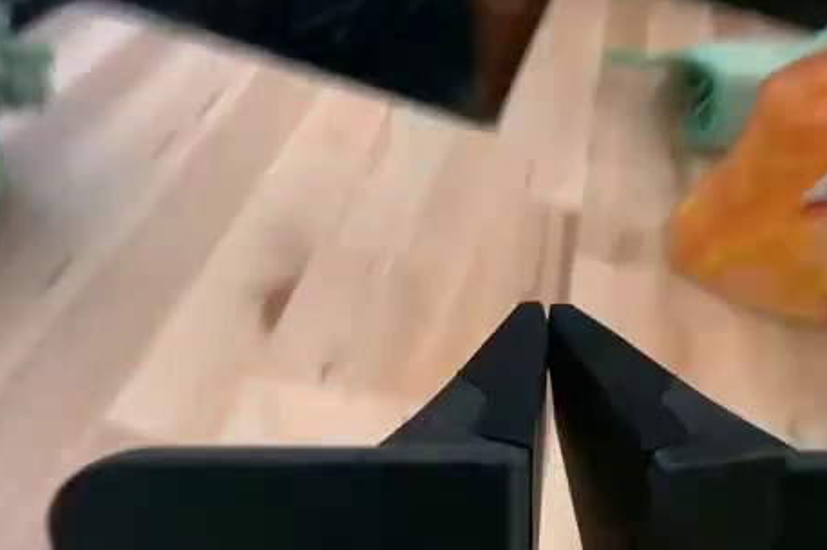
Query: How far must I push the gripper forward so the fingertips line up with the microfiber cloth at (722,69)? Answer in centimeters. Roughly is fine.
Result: About 30cm.
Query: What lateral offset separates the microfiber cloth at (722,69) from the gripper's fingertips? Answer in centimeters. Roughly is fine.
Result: Right: 14cm.
